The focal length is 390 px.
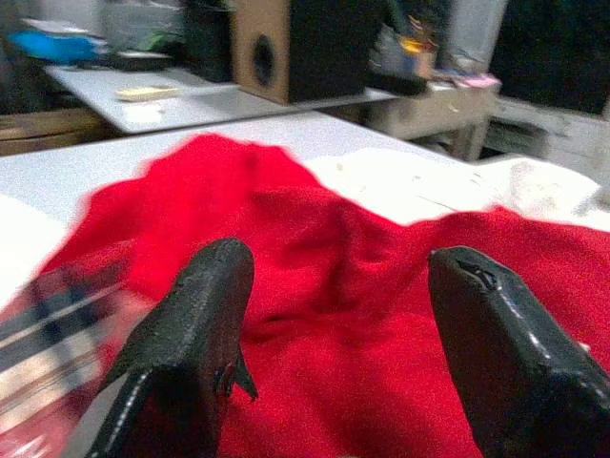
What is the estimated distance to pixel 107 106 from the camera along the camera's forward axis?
78.3cm

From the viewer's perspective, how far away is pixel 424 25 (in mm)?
1088

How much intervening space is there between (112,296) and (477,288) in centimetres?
13.9

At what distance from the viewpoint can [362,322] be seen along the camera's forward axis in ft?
0.503

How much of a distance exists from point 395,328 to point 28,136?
1.244m

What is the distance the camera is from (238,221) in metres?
0.163

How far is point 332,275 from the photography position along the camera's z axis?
0.157 metres

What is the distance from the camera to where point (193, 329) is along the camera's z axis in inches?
2.41

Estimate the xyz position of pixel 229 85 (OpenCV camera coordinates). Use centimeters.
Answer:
(-20.6, -37.5, 100.8)

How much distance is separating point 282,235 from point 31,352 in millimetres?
107

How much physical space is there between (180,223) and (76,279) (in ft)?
0.160

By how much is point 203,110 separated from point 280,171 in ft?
2.132

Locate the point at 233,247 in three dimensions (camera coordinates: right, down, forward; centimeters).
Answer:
(-1.7, 0.5, 9.1)

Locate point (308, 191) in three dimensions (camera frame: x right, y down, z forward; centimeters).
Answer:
(0.0, -1.5, 15.8)

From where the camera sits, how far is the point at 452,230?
0.609 ft

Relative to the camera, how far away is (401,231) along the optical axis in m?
0.170

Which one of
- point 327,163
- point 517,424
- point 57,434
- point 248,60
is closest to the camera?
point 517,424

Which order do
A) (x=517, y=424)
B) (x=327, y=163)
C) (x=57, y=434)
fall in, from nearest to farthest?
(x=517, y=424) < (x=57, y=434) < (x=327, y=163)

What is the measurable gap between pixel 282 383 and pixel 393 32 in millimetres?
1133

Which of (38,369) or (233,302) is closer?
(233,302)

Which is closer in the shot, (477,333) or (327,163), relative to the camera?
(477,333)

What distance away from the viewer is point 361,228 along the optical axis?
0.162 metres

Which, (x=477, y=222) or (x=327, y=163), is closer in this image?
(x=477, y=222)
